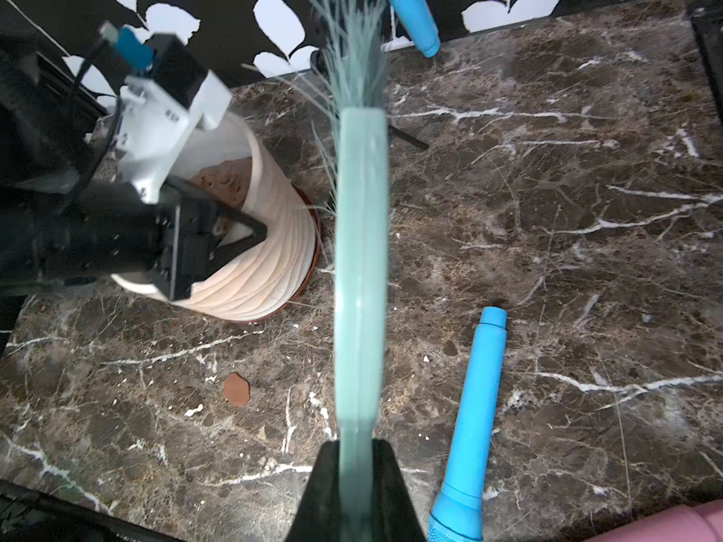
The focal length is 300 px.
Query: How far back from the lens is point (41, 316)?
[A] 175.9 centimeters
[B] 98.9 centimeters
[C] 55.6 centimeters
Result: [C] 55.6 centimeters
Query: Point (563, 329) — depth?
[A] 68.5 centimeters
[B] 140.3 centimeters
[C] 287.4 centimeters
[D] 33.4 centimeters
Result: [D] 33.4 centimeters
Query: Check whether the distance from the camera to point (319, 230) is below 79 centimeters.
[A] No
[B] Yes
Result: [B] Yes
